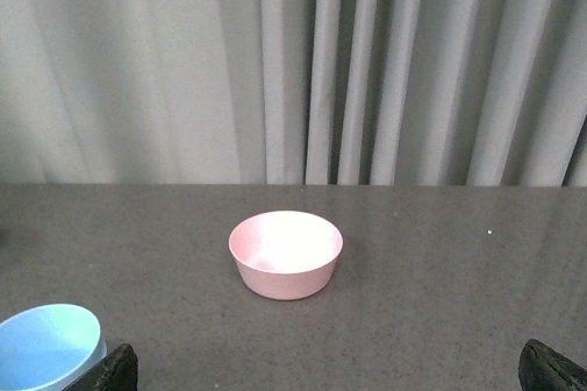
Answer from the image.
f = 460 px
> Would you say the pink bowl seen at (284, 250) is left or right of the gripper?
left
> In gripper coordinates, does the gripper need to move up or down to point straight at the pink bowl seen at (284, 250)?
down
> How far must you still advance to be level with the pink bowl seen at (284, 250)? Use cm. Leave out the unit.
39.2
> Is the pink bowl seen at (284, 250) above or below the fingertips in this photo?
above
